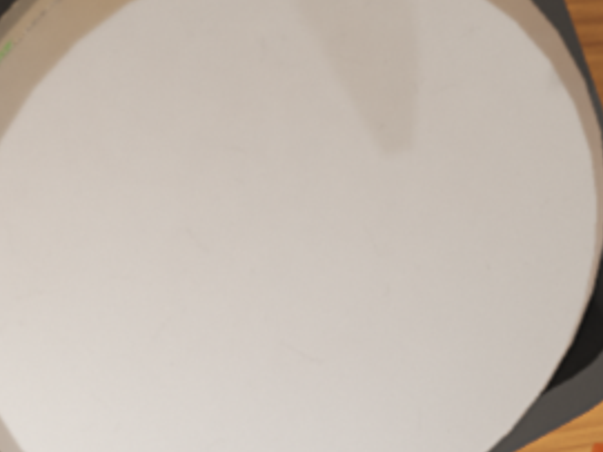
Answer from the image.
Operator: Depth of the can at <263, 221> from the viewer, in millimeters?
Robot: 108mm
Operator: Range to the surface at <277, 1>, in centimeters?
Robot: 9.8cm
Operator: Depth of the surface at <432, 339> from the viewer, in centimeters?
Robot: 12.1cm
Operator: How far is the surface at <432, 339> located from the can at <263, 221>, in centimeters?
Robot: 2.8cm
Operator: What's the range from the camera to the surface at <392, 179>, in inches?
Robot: 4.4in
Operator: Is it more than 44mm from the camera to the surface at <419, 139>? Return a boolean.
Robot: True
